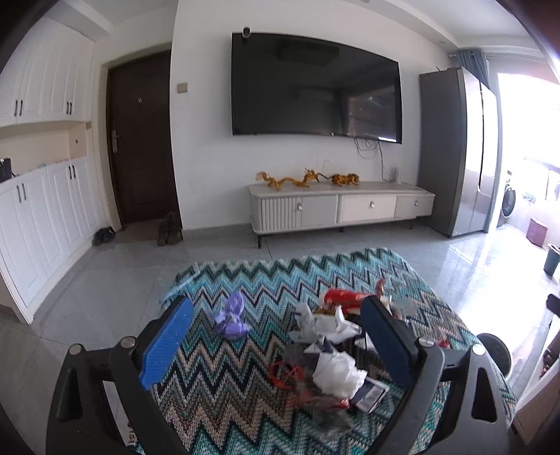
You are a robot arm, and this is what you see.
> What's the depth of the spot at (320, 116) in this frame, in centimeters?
Approximately 150.1 centimeters
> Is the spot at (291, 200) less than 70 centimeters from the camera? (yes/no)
No
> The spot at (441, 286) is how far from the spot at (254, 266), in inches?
Approximately 50.5 inches
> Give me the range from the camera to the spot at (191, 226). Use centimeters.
Approximately 173.7 centimeters
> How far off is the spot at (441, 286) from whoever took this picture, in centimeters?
Approximately 107.1 centimeters
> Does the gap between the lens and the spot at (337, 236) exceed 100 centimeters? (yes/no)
Yes
